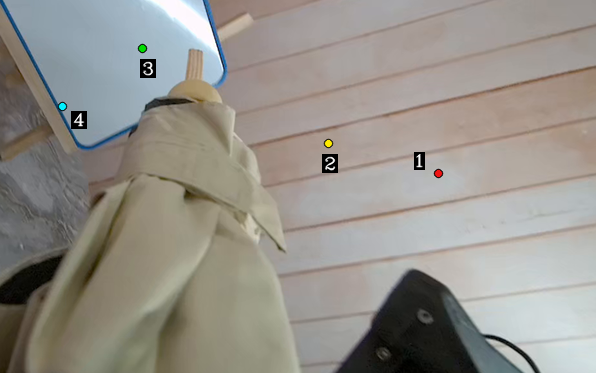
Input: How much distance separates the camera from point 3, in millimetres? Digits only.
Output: 454
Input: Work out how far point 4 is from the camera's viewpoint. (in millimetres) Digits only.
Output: 437
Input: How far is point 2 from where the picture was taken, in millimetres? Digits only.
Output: 701
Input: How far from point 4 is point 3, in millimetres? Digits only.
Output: 111
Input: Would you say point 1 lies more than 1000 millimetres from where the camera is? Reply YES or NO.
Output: NO.
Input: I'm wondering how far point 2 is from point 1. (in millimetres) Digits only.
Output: 162
